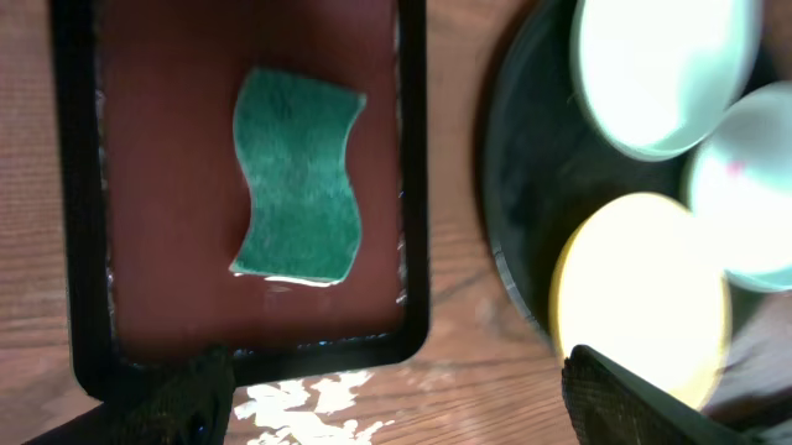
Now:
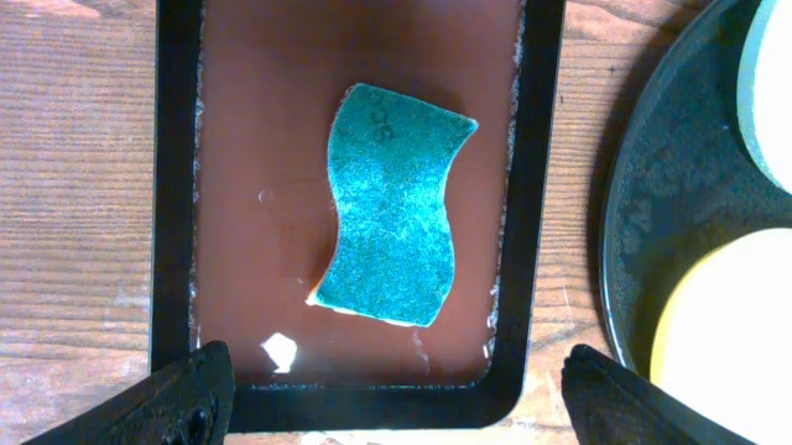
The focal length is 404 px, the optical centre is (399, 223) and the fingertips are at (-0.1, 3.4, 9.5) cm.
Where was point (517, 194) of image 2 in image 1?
[408, 160]
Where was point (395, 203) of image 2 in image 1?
[300, 173]
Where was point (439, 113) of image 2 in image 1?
[331, 90]
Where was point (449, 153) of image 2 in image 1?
[345, 126]
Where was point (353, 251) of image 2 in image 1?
[266, 219]
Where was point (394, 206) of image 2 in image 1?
[299, 175]
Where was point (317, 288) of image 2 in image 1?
[236, 257]
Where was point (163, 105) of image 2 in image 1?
[62, 96]
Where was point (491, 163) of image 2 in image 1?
[384, 137]
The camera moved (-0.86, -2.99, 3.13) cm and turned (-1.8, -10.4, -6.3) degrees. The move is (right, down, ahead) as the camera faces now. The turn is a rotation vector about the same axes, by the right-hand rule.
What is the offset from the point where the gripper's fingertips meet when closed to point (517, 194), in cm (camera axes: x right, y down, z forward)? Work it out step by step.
Same point in image 1: (408, 160)
Lens distortion: small
With the camera's turn undone = (408, 160) rotated by (1.8, 10.4, 6.3) degrees = (490, 151)
Disparity in y = 151 - 194 = -43 px
Pixels from centre = 151 - 223 = -72 px
Depth = (focal length * move down - pixels from centre * move ahead) / disparity = (404 * (-2.99) - (-72) * 3.13) / (-43) = (-1207.96 - (-225.36)) / (-43) = -982.6 / (-43) = 22.9 cm
Right of the camera = (x - centre x) * depth / focal length = (517 - 399) * 22.9 / 404 = 6.7 cm
Down from the camera = (y - centre y) * depth / focal length = (194 - 223) * 22.9 / 404 = -1.6 cm
From the fingertips = (right, down, depth) - fingertips = (6.7, -1.6, 22.9) - (-0.1, 3.4, 9.5) = (6.8, -5.0, 13.4) cm
Between the fingers? no
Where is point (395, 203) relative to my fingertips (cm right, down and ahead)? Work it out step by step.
Same point in image 1: (300, 173)
Lens distortion: small
With the camera's turn undone = (300, 173) rotated by (1.8, 10.4, 6.3) degrees = (381, 155)
Disparity in y = 155 - 203 = -48 px
Pixels from centre = 155 - 223 = -68 px
Depth = (focal length * move down - pixels from centre * move ahead) / disparity = (404 * (-2.99) - (-68) * 3.13) / (-48) = (-1207.96 - (-212.84)) / (-48) = -995.12 / (-48) = 20.7 cm
Right of the camera = (x - centre x) * depth / focal length = (395 - 399) * 20.7 / 404 = -0.2 cm
Down from the camera = (y - centre y) * depth / focal length = (203 - 223) * 20.7 / 404 = -1.0 cm
From the fingertips = (right, down, depth) - fingertips = (-0.2, -1.0, 20.7) - (-0.1, 3.4, 9.5) = (-0.1, -4.4, 11.2) cm
Between the fingers? no
